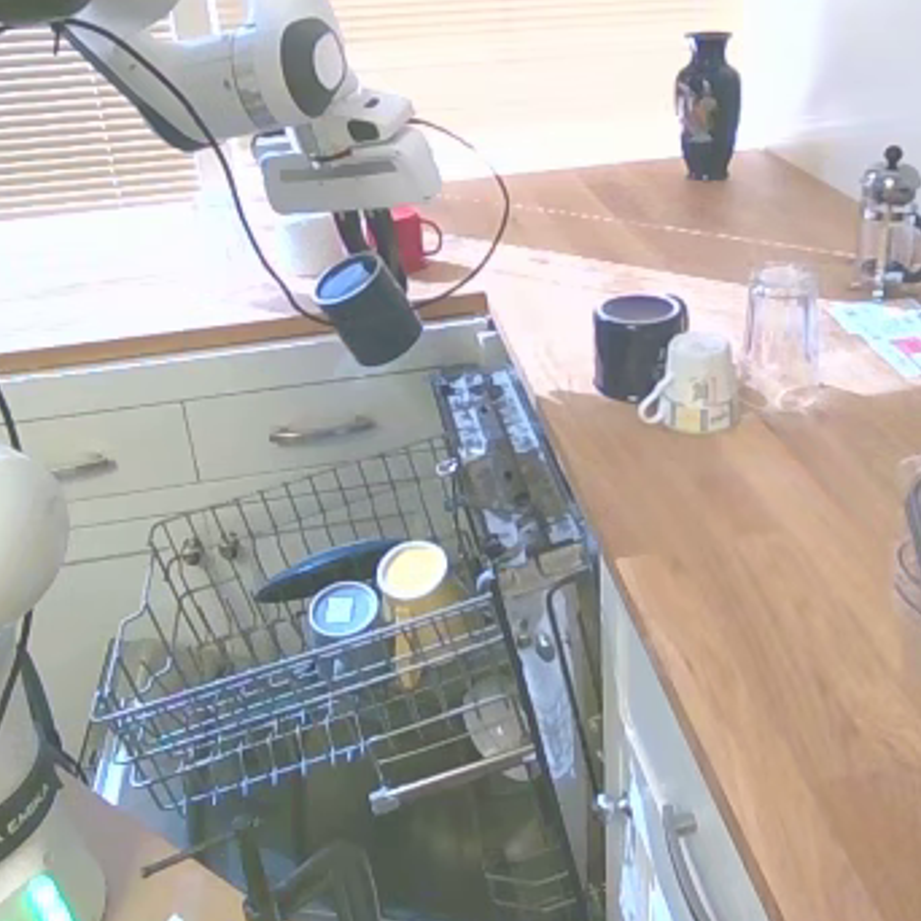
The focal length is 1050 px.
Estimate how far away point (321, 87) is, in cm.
95.3
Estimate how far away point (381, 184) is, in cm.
109.0
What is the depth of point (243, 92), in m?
0.94
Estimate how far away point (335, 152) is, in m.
1.08
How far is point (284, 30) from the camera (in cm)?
93.5
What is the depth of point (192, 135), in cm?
97.1
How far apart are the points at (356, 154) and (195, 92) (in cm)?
17.8
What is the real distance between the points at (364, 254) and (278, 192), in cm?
11.4
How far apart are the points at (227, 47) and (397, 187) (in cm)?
22.3
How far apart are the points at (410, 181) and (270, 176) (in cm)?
17.0
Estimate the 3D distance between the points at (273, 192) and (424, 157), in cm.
18.9
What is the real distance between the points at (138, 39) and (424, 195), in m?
0.31
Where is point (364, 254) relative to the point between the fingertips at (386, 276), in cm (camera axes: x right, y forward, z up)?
-2.1, -2.2, 2.3
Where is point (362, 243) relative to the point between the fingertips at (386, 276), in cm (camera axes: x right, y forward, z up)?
-2.3, -3.0, 3.4
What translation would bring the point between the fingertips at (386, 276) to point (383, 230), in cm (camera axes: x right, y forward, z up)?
0.3, -4.6, 4.7
